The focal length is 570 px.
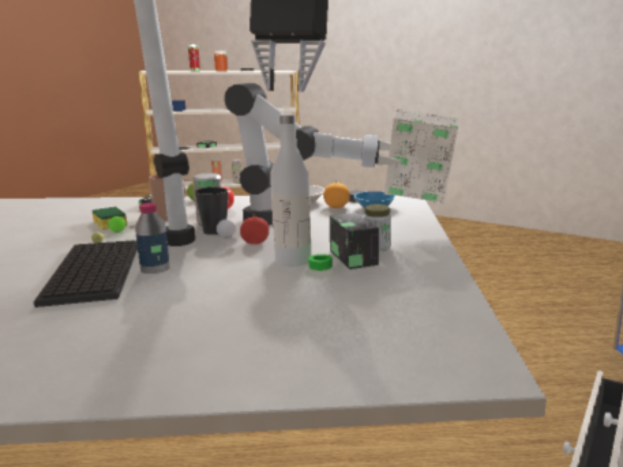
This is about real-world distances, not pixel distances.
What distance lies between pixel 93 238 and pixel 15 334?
0.427m

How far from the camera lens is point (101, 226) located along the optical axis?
4.776 ft

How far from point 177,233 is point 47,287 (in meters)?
0.302

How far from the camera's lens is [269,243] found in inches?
51.88

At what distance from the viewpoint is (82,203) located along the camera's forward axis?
1712 mm

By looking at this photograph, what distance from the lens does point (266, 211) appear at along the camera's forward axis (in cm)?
144.3

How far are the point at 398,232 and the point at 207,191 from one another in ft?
1.547

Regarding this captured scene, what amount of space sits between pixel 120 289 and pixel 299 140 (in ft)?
1.638

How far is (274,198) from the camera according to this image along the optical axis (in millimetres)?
1140

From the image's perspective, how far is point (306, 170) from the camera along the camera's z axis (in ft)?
3.717

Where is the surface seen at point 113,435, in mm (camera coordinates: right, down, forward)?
(-232, 240, 719)

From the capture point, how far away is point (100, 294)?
1.041 metres

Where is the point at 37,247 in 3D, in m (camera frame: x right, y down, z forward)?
(-0.594, 0.029, 1.346)

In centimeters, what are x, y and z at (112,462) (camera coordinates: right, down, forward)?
(-57.5, 67.2, 177.4)

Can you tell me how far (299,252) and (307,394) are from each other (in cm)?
46.1

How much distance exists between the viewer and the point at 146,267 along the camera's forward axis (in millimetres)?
1158

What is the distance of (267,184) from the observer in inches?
55.73
